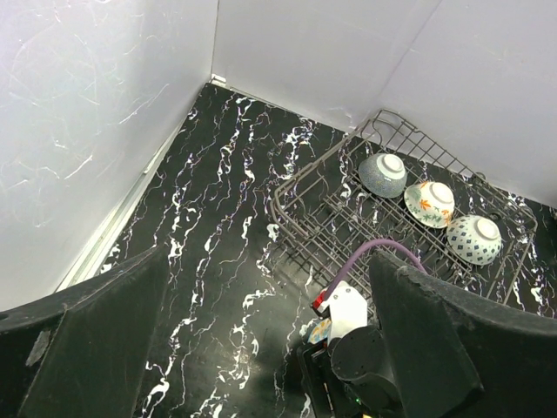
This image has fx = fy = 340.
object width the bowl near x=430, y=200: 3.9 inches
the bowl near x=430, y=200 depth (from camera): 29.0 inches
